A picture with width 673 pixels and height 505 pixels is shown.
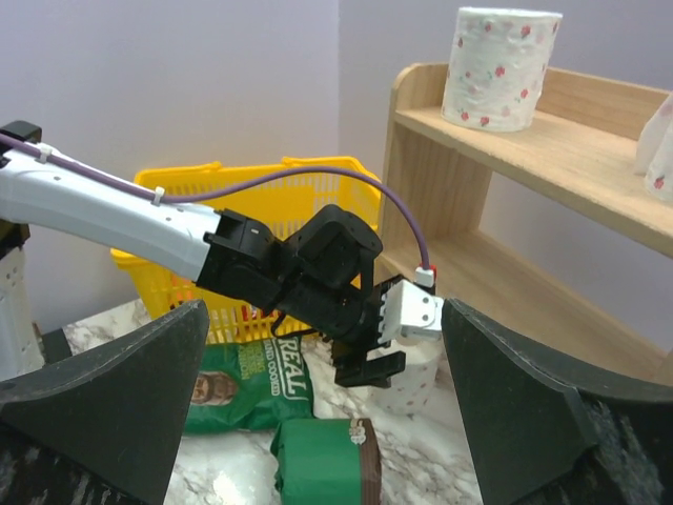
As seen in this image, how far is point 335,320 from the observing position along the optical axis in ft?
1.45

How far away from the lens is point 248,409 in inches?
23.27

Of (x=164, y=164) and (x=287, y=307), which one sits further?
(x=164, y=164)

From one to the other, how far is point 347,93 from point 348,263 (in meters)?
0.71

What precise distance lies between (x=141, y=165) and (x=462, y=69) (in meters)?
0.62

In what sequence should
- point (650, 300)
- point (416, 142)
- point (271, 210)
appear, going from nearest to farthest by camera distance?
point (416, 142) → point (650, 300) → point (271, 210)

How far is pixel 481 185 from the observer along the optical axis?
2.175 feet

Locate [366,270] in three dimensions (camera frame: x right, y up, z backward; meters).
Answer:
(0.028, -0.017, -0.429)

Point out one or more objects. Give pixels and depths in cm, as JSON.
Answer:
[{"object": "roll", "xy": [415, 384], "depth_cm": 60.7}]

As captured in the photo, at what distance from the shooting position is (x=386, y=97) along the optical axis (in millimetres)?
899

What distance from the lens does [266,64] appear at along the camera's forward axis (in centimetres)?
86.4

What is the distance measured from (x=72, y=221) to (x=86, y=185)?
1.34 inches

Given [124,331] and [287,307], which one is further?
[124,331]

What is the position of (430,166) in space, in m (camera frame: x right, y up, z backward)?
(0.131, 0.126, -0.593)

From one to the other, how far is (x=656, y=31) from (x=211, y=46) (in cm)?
70.2

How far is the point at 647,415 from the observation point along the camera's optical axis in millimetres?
50

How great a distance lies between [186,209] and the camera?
0.39 metres

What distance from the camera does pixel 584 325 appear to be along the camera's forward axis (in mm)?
511
